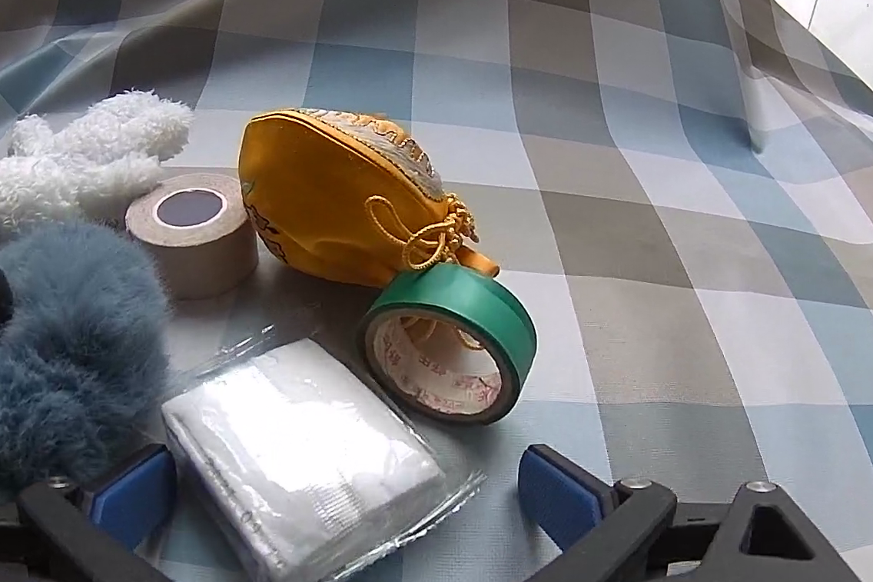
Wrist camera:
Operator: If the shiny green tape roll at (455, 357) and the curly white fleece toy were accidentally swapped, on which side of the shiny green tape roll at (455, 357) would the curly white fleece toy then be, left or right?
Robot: right
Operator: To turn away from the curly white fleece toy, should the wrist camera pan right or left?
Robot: right
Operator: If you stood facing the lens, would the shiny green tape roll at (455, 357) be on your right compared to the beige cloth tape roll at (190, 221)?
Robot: no
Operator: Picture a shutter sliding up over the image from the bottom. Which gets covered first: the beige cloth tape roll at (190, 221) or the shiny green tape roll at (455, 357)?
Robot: the shiny green tape roll
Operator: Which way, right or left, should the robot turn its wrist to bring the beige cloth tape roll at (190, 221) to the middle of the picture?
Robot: left
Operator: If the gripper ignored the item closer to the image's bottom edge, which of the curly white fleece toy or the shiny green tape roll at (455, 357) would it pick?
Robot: the curly white fleece toy
